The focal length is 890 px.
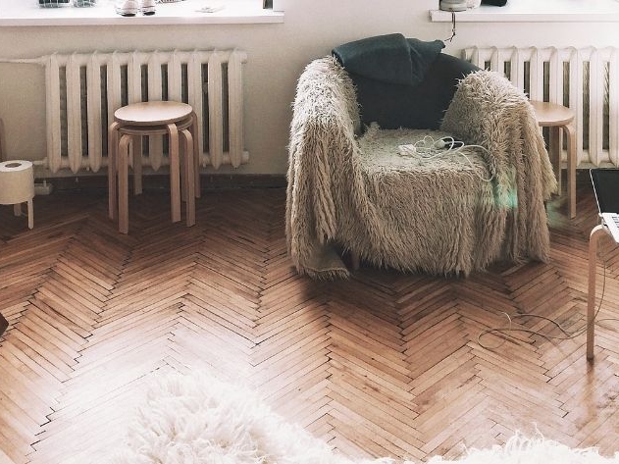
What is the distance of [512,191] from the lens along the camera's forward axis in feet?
11.4

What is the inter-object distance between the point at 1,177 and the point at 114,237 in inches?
22.4

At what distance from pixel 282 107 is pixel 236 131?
0.84 feet

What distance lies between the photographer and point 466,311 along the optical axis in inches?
129

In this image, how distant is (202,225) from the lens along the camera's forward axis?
4.08 metres

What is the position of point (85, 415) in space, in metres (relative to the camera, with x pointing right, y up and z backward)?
(-0.66, -0.54, -2.64)

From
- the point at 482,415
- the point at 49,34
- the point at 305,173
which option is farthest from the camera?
the point at 49,34

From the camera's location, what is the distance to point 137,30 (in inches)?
168

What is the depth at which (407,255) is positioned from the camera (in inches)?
137

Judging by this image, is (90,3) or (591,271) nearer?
(591,271)

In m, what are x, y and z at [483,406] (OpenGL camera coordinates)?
(0.52, -0.52, -2.67)

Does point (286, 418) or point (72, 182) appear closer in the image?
point (286, 418)

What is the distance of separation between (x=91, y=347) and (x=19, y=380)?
272 mm

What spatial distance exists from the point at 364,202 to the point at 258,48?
4.27ft

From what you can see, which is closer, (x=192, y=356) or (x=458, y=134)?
(x=192, y=356)

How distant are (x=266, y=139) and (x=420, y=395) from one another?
6.75 feet

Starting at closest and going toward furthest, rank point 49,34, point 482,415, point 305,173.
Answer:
1. point 482,415
2. point 305,173
3. point 49,34

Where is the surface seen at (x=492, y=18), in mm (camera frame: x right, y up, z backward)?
(871, 1016, -4231)

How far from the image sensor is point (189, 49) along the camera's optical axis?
4308 mm

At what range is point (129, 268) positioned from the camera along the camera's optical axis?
3.64 meters

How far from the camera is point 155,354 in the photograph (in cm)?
298

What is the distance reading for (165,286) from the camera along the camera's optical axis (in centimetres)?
347

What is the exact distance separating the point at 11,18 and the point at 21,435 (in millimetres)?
2302
